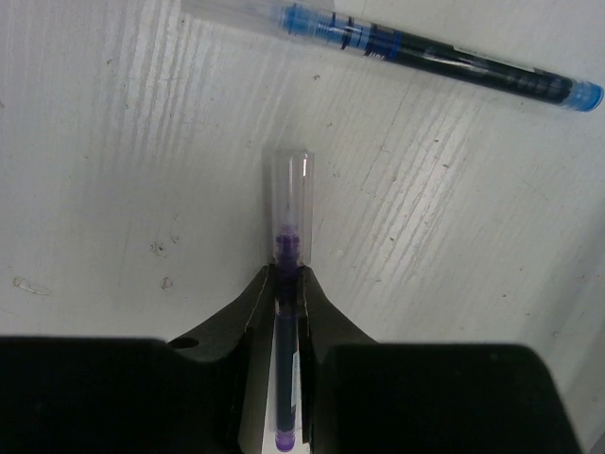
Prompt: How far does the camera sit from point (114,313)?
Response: Roughly 15.0 centimetres

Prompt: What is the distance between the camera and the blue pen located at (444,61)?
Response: Roughly 11.8 centimetres

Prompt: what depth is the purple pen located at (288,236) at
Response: Roughly 14.0 centimetres

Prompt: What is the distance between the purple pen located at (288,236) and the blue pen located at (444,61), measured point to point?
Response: Roughly 7.9 centimetres

